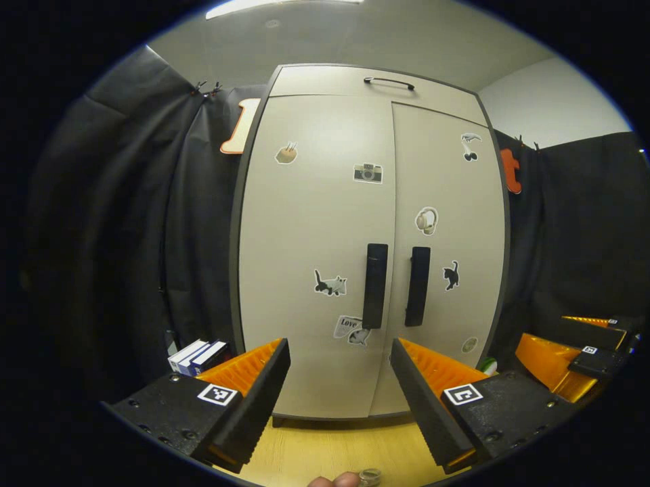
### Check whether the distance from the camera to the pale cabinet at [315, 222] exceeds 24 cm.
yes

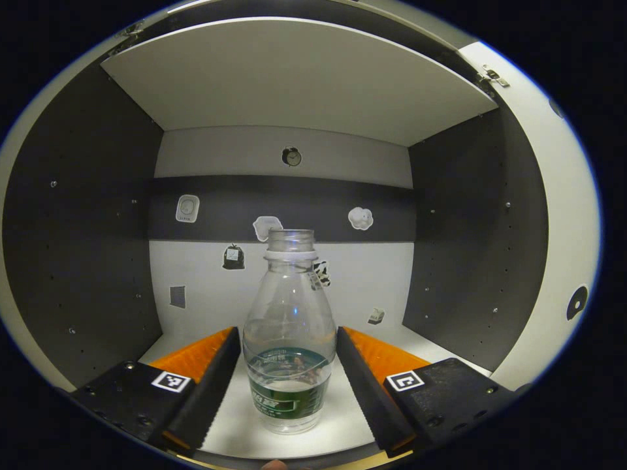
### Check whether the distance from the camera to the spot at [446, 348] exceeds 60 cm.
no

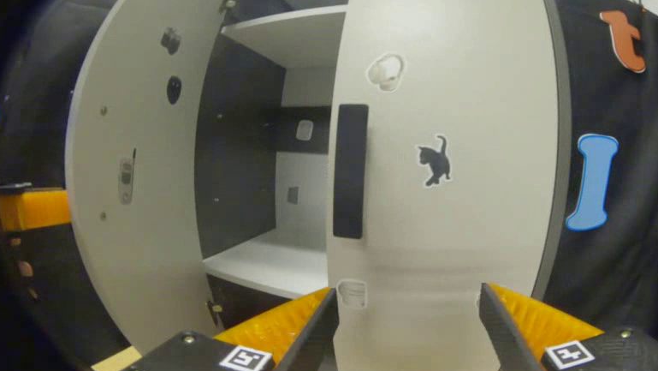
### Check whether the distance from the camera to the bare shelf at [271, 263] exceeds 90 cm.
no

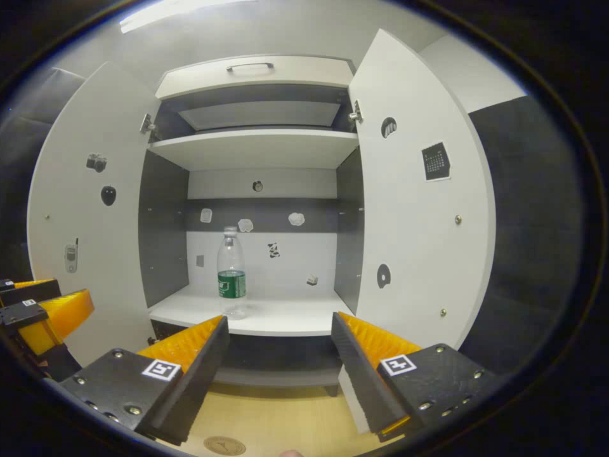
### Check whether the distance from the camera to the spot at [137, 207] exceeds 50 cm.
no

